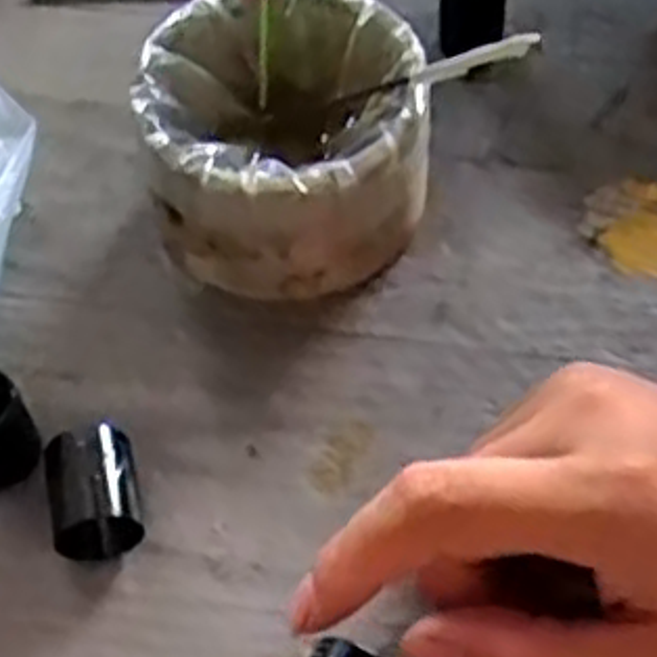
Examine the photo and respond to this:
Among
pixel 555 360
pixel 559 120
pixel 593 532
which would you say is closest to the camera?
pixel 593 532

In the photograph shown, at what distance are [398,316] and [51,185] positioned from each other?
0.122 meters

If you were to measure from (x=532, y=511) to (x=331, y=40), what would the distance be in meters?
0.184

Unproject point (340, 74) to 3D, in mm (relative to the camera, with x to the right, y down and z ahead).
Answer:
(4, -77, 370)

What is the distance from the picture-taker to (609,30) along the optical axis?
1.394 ft

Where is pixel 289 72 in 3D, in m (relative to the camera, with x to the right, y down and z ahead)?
(-0.012, -0.077, 0.372)

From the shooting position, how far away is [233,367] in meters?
0.351

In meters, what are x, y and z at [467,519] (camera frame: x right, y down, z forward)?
(0.028, 0.038, 0.242)

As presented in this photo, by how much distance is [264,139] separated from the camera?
0.366m

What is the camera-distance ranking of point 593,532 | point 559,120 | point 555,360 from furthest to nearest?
point 559,120
point 555,360
point 593,532

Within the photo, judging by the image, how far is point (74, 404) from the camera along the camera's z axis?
34.8 cm

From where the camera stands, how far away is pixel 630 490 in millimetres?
241

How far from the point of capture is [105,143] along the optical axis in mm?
407

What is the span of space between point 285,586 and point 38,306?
11.8 cm

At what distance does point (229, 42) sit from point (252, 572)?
0.519 feet

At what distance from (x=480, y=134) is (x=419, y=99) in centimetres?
5.8

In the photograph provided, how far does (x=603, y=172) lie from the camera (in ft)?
1.280

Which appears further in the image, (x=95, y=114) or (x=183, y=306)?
(x=95, y=114)

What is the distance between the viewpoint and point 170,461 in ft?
1.106

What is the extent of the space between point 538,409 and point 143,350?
0.436 ft

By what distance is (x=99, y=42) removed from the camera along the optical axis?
0.435 metres

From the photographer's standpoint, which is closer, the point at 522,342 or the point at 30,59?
the point at 522,342

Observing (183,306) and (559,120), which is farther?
(559,120)
